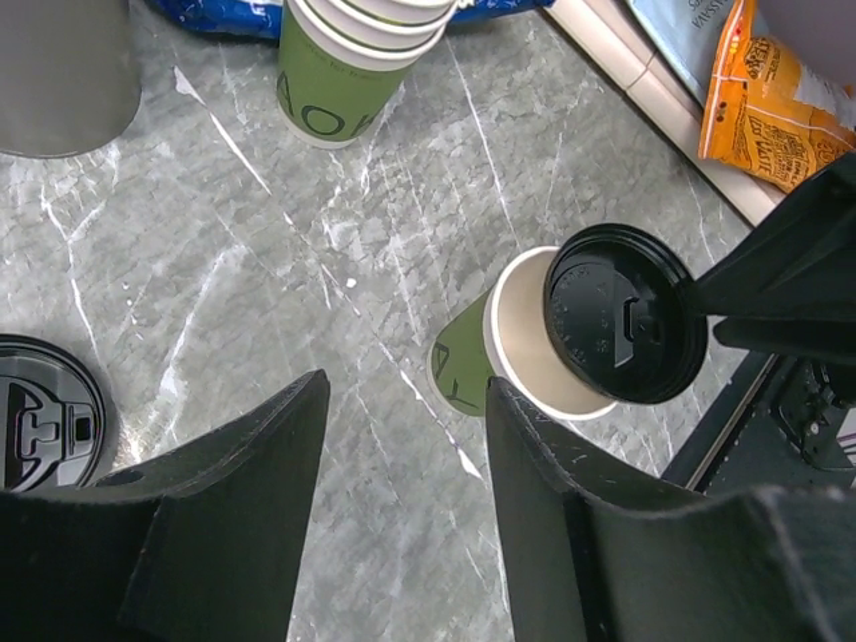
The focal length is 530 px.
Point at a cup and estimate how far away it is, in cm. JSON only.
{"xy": [337, 80], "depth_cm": 28.3}
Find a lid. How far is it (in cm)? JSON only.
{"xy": [622, 327], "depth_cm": 26.5}
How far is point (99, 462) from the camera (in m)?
0.26
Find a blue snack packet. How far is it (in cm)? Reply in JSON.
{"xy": [257, 26], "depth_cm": 31.5}
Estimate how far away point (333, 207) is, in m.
0.35
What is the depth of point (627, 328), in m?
0.27
